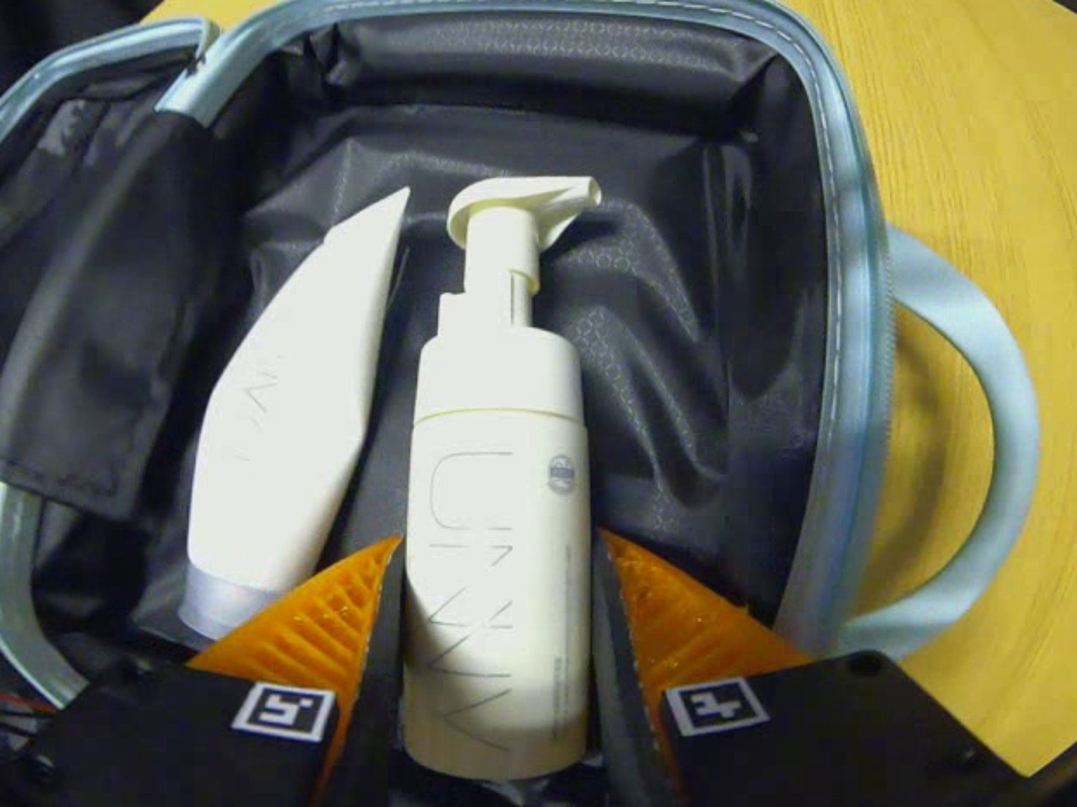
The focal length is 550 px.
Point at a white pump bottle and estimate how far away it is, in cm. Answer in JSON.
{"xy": [494, 475], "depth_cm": 11.9}
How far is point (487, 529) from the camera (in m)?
0.112
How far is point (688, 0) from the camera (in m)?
0.160
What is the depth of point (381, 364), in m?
0.179
